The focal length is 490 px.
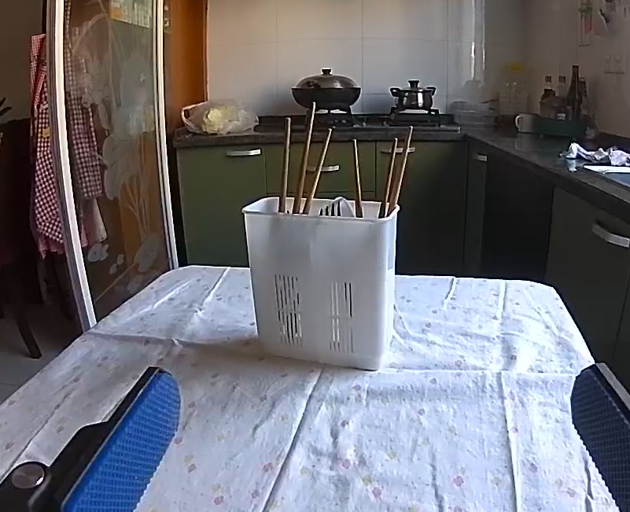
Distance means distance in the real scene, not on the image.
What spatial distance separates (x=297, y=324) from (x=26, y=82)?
292.0 centimetres

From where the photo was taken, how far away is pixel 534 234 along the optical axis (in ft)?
4.166

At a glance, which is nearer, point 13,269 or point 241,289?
point 241,289

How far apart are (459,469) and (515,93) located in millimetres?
2410

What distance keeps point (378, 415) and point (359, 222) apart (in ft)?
0.557

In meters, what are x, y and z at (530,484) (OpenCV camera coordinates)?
(0.154, 0.172, 0.304)

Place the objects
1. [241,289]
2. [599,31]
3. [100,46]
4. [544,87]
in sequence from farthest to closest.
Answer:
[544,87] > [599,31] > [100,46] > [241,289]

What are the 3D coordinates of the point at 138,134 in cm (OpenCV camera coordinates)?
(-68.4, -45.3, 173.0)

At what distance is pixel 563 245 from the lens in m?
1.080

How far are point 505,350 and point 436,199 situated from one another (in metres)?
1.643

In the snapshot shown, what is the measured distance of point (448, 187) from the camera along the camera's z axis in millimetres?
2034

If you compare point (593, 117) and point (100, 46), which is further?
point (593, 117)

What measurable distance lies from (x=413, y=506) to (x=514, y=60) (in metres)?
2.592

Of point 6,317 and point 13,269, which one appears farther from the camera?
point 6,317

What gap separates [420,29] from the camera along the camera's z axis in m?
2.316

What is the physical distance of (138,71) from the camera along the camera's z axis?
66.10 inches

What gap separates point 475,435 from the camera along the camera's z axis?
14.45 inches

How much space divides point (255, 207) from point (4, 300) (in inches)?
95.57

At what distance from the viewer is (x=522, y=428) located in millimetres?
365

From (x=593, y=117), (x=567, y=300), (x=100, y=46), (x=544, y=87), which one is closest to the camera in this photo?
(x=567, y=300)

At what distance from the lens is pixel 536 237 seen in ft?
4.167

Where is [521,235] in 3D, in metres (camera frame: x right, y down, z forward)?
(0.629, -0.061, 1.391)

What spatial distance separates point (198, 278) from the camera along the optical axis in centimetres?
73.0
